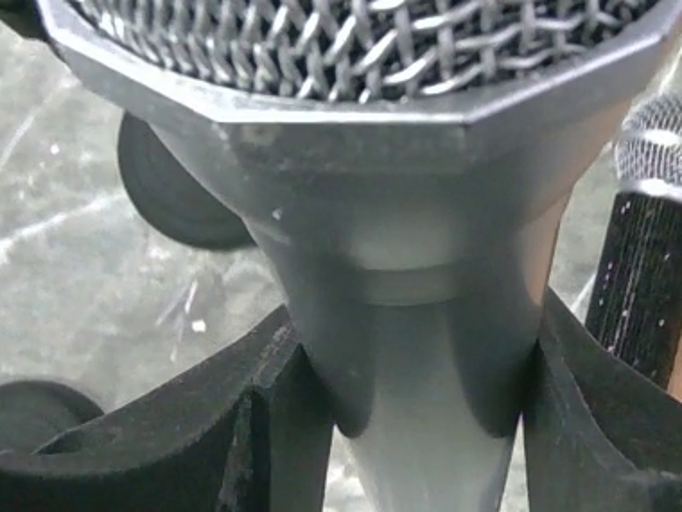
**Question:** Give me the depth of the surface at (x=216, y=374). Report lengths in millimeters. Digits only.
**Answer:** 100

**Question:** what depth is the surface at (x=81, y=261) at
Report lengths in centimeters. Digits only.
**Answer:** 42.4

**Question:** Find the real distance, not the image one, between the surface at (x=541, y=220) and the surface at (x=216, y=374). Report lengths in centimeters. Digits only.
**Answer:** 4.6

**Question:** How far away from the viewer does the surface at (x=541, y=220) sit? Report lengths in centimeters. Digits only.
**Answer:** 7.7

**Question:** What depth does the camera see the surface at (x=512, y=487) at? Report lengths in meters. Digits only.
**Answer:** 0.348

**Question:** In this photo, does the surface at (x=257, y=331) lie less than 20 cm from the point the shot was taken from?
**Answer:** Yes.

